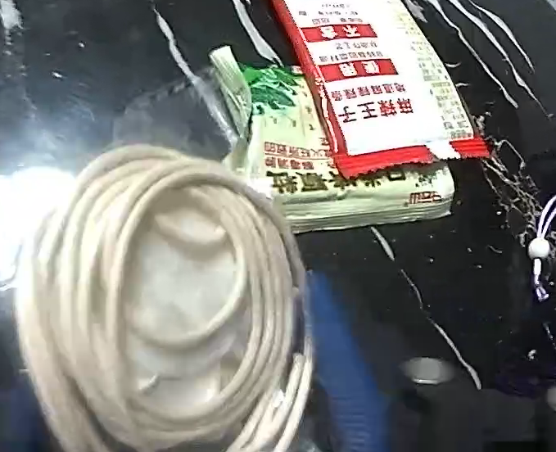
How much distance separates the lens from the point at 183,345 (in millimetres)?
101

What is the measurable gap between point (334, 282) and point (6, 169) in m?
0.10

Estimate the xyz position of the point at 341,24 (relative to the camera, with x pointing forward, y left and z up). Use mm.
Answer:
(163, -23, 68)

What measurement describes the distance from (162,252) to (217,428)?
40 millimetres

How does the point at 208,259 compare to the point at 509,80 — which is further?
the point at 509,80

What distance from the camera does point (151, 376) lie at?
96 mm

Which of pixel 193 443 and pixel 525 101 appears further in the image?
pixel 525 101

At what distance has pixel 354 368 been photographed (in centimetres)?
9.5

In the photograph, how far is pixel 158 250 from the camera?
0.10 meters

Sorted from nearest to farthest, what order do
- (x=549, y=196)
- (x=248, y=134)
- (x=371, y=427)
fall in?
(x=371, y=427)
(x=248, y=134)
(x=549, y=196)

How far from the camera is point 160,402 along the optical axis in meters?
0.10

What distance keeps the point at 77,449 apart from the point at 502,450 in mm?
78

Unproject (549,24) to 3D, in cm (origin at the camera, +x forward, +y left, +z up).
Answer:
(22.5, -15.1, 9.8)

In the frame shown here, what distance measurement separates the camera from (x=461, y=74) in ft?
0.62

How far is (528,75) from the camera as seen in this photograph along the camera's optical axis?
0.20 meters

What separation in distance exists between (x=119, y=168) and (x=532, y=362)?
138 mm

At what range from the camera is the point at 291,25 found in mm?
159

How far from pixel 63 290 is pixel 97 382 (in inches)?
0.77

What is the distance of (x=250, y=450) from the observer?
10.4 centimetres

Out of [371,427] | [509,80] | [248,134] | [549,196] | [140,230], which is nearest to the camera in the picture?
[371,427]

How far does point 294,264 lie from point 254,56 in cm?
8.4

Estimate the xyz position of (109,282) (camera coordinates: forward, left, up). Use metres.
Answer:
(0.095, 0.033, -0.012)

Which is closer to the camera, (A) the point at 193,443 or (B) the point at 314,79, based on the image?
(A) the point at 193,443
